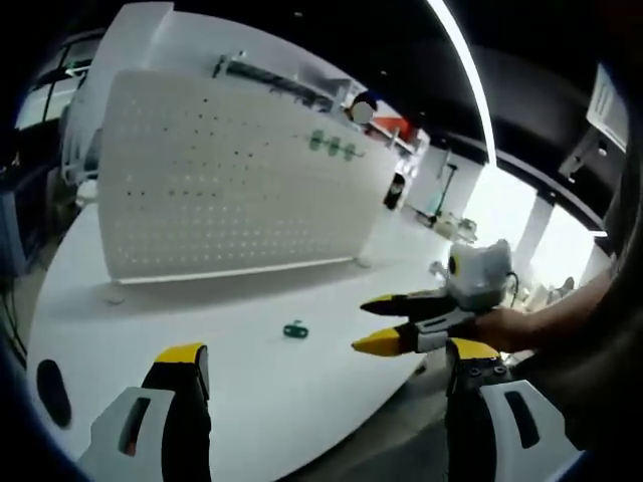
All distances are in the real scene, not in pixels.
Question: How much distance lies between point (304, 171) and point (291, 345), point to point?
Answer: approx. 335 millimeters

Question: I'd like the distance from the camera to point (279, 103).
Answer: approx. 307 millimeters

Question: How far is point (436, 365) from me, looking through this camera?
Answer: approx. 363 millimeters

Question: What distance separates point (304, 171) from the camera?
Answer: approx. 420 millimeters

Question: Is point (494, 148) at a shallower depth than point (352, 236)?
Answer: nope

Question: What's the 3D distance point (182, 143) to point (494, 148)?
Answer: approx. 4965 millimeters

